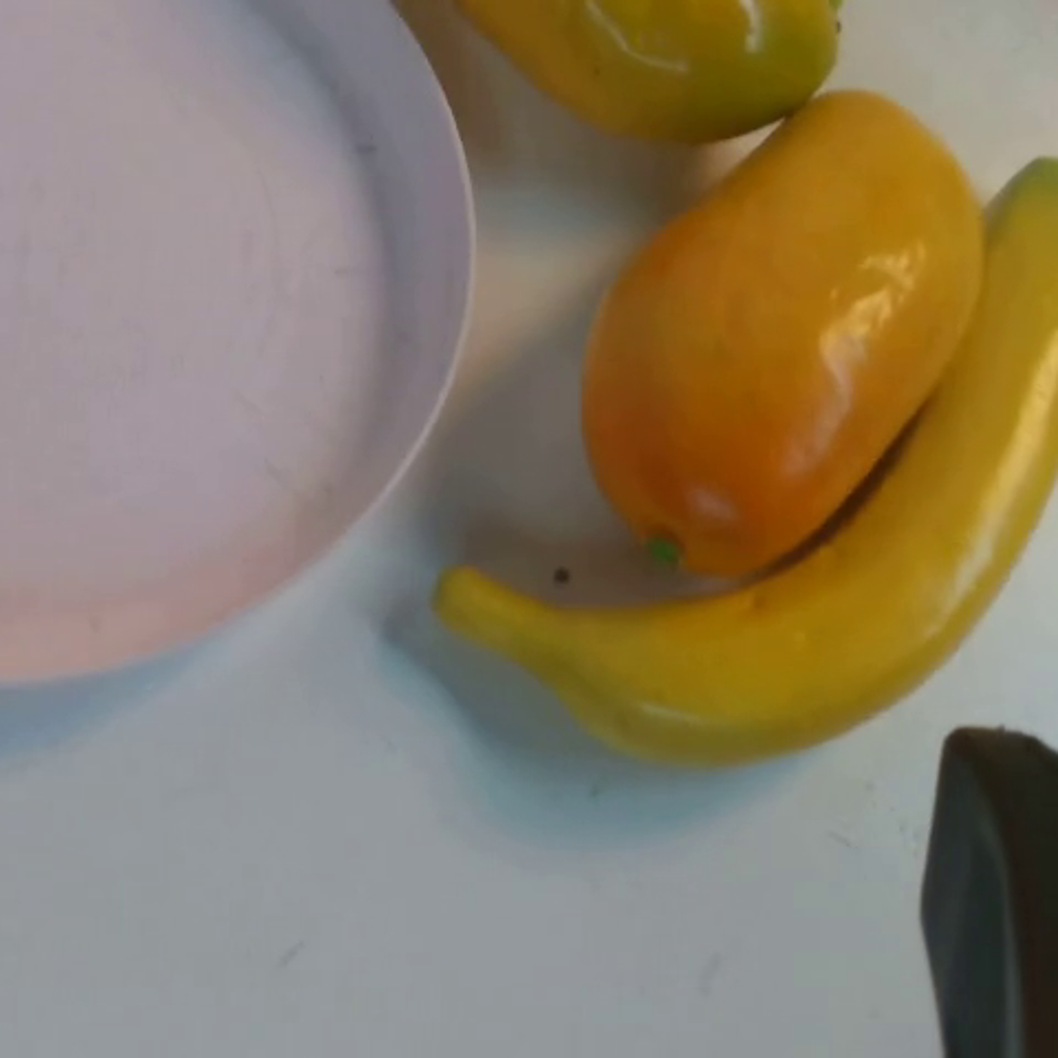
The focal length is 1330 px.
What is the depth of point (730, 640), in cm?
25.0
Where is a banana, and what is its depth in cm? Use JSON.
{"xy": [770, 666], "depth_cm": 24.8}
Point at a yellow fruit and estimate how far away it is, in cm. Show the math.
Pixel: (691, 71)
Endpoints: (525, 70), (829, 70)
Size in the image = 829 - 525 = 304 px
Actual size ≈ 6.8 cm
Distance = focal length × actual size / size in the image = 1330 × 6.8 / 304 = 29.8 cm
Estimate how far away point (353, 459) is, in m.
0.285
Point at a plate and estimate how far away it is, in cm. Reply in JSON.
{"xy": [157, 236], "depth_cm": 30.2}
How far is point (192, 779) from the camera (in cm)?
27.3
